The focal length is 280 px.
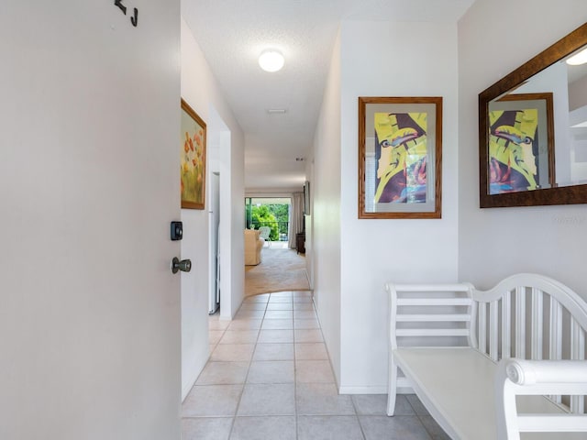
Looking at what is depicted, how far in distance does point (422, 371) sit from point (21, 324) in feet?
4.64

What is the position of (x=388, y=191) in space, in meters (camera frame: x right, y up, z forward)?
(0.59, 0.18, 1.77)

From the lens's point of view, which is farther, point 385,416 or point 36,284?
point 385,416

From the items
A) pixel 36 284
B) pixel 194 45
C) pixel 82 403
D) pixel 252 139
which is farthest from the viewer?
pixel 252 139

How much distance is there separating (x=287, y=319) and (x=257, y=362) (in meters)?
1.04

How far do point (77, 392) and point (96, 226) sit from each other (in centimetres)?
37

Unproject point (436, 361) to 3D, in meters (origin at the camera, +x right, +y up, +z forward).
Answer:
(0.69, -0.69, 1.36)

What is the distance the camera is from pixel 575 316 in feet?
3.25

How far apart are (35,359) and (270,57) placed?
6.90ft

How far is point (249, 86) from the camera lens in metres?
2.64

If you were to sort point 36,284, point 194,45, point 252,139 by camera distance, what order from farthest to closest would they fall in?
point 252,139
point 194,45
point 36,284

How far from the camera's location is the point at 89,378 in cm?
67

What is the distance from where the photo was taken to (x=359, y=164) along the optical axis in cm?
176

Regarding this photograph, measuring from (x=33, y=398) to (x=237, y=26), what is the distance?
205cm

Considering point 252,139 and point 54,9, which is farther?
point 252,139

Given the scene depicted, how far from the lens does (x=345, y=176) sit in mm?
1787

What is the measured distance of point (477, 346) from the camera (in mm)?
1532

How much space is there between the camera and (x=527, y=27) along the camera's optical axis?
1.24 metres

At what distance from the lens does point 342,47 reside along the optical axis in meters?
1.78

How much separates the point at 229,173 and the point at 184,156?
55.8 inches

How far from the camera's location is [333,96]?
2117 mm

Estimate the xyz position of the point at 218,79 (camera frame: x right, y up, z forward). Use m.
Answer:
(-0.67, 1.25, 2.51)

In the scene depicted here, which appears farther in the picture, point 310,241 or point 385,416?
point 310,241
